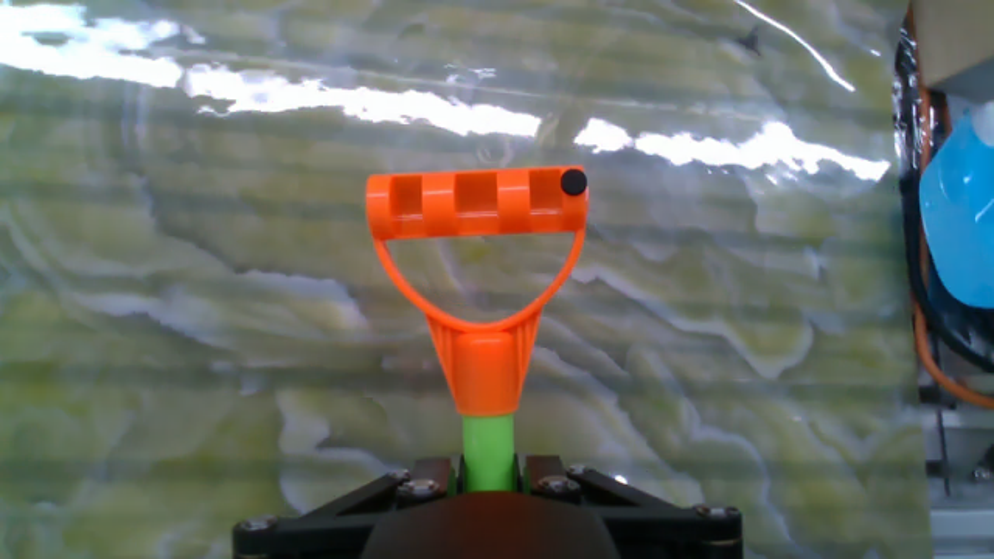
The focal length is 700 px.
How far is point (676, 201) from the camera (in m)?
0.381
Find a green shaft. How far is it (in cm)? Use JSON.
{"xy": [488, 432], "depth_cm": 15.0}
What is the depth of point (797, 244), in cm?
39.2
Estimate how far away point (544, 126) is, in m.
0.374
